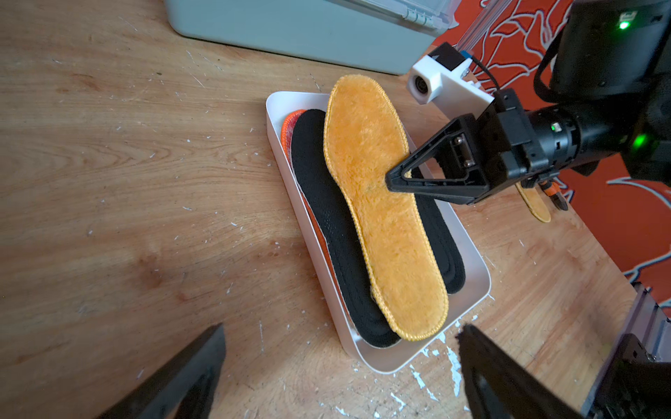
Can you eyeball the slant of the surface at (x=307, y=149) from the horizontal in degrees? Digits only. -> 3
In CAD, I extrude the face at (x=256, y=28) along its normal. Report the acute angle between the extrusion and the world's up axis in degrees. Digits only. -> 82
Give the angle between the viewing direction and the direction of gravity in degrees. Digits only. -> 37
